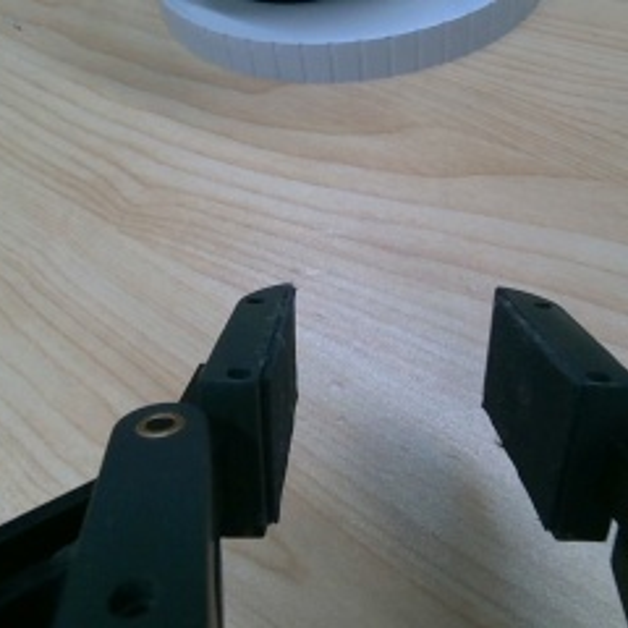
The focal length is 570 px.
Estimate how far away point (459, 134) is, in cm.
18.2
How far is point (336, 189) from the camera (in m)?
0.174
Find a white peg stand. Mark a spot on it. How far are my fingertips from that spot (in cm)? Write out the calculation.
Where the fingertips would meet: pixel (392, 346), depth: about 11.2 cm
White peg stand: pixel (317, 40), depth: about 19.5 cm
Ahead = object depth - fingertip depth = 19.5 - 11.2 = 8.3 cm
Right of the fingertips: about -1.9 cm
Down from the fingertips: about -10.1 cm
Distance = sqrt(ahead^2 + right^2 + down^2) = sqrt(8.3^2 + (-1.9)^2 + (-10.1)^2) = 13.2 cm
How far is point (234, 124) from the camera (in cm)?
19.6
